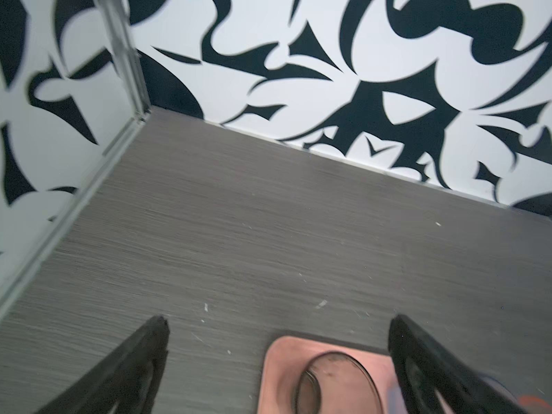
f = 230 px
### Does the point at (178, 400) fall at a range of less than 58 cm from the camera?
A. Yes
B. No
A

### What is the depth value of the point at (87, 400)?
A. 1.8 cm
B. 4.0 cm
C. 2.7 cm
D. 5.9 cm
D

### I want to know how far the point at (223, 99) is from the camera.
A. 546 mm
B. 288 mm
A

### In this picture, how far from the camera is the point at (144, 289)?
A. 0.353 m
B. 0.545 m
A

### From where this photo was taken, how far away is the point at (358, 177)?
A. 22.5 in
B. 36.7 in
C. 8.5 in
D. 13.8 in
A

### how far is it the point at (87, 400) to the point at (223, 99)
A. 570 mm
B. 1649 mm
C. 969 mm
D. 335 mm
A

